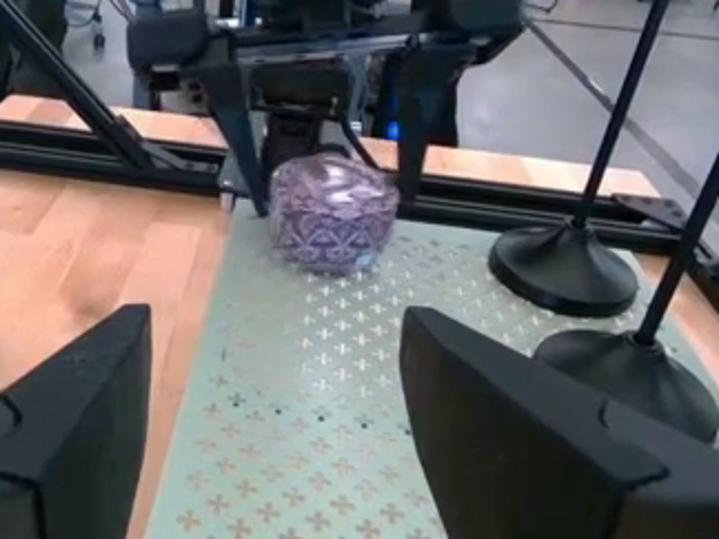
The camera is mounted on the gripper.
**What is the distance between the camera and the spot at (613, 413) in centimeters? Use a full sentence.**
The z-distance from the camera to the spot at (613, 413) is 8.0 cm.

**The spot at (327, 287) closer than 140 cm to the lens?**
Yes

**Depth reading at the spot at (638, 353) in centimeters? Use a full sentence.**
The camera sees the spot at (638, 353) at a depth of 30.3 cm.

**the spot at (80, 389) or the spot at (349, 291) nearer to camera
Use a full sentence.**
Looking at the spot at (80, 389) and the spot at (349, 291), the camera sits closer to the spot at (80, 389).

